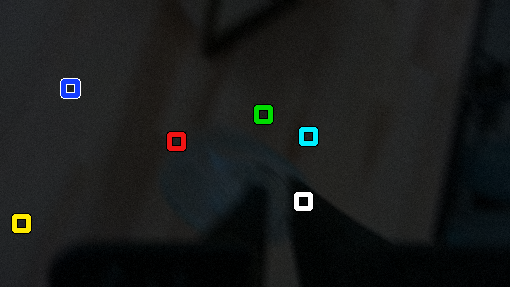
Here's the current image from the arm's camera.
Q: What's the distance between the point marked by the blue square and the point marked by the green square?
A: 7.3 inches
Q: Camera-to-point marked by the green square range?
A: 11.1 inches
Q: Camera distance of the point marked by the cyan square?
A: 11.6 inches
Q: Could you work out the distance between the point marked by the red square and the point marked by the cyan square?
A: 5.7 inches
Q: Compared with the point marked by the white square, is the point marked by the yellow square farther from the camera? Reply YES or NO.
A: YES
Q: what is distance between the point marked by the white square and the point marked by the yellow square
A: 10.1 inches
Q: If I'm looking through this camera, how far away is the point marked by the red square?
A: 10.0 inches
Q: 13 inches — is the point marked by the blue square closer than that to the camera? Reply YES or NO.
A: YES
